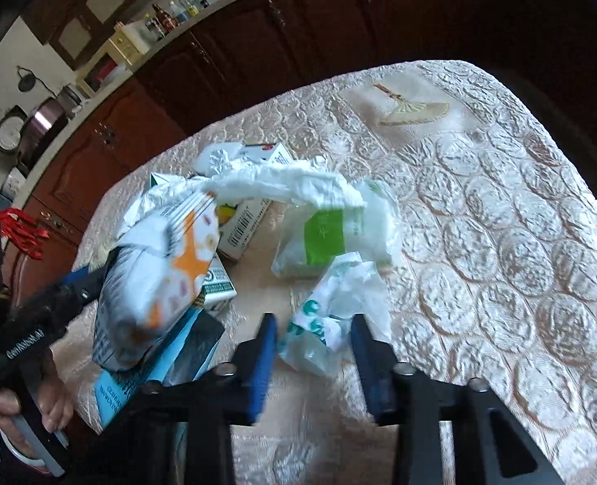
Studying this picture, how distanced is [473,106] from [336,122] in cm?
14.1

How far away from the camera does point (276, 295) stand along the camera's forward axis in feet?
0.527

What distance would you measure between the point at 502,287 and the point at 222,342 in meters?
0.178

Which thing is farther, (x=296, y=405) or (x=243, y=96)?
(x=243, y=96)

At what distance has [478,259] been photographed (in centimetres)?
11.7

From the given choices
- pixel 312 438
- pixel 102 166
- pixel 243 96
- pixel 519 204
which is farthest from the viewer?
pixel 243 96

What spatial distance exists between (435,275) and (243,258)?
0.135 meters

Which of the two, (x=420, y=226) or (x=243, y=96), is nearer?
(x=420, y=226)

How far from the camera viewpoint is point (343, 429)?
91mm

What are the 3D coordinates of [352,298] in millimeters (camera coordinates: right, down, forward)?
(26, 27, 117)

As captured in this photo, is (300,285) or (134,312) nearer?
(134,312)

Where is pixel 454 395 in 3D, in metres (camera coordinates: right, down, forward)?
(0.050, 0.049, 0.059)

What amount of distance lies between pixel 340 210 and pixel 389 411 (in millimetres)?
106

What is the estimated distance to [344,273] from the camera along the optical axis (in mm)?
119

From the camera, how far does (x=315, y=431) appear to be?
94 millimetres

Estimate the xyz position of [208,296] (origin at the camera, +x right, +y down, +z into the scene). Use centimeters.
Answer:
(-5.2, 3.0, 13.7)

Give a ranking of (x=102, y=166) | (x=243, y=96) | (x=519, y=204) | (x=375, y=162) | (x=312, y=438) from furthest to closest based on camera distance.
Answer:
(x=243, y=96) → (x=102, y=166) → (x=375, y=162) → (x=519, y=204) → (x=312, y=438)

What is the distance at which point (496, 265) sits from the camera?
0.109 metres

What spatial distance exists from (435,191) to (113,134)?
1224mm

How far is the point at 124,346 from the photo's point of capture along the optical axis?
0.077 m

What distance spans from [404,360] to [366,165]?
145 mm

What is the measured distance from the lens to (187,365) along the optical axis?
0.094m

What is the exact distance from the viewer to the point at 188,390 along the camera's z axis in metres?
0.066
